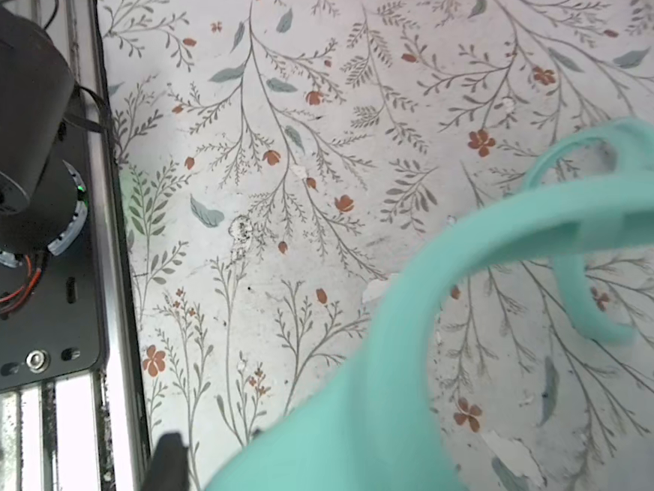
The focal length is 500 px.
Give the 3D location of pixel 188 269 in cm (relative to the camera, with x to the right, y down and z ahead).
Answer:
(-8.8, 1.3, 30.8)

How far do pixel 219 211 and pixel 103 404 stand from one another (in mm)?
128

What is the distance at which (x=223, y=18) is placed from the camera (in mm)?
384

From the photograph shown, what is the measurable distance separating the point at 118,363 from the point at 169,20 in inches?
9.97

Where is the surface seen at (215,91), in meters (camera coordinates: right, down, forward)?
(-0.084, -0.107, 0.357)

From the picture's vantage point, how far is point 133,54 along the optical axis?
36.2 cm

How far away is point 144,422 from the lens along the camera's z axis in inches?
10.95

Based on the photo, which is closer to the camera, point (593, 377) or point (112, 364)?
point (112, 364)

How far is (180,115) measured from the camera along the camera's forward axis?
13.65 inches

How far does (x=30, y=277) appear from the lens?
0.911 ft

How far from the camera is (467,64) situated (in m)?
0.39

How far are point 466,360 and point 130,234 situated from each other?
210 mm

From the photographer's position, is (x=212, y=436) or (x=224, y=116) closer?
(x=212, y=436)

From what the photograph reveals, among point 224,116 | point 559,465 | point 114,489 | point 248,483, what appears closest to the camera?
point 248,483

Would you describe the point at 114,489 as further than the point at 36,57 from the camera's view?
Yes

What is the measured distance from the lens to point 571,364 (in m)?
0.32

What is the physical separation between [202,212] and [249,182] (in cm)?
3.7

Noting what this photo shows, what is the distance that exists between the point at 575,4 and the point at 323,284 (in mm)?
297

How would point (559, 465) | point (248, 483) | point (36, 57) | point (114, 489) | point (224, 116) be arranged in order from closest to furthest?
point (248, 483), point (36, 57), point (114, 489), point (559, 465), point (224, 116)

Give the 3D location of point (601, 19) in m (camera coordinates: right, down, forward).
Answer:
(0.204, -0.164, 0.422)

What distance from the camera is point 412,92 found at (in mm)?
377

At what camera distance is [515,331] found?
0.32 metres

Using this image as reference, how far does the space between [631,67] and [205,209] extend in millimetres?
321
